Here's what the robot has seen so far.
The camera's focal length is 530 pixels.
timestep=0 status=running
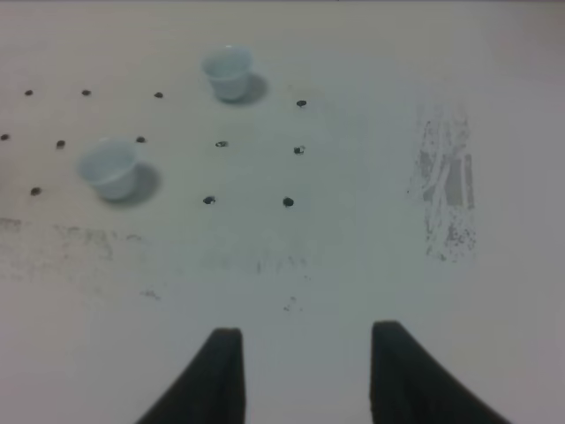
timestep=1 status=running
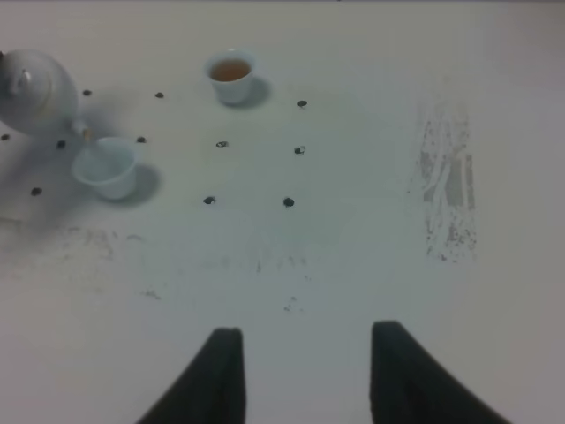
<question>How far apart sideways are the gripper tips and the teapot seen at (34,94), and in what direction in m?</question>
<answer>0.210 to the left</answer>
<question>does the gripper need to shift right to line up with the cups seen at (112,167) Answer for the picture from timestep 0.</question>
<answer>No.</answer>
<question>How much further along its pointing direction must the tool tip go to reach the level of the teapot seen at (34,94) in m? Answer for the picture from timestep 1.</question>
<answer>0.357</answer>
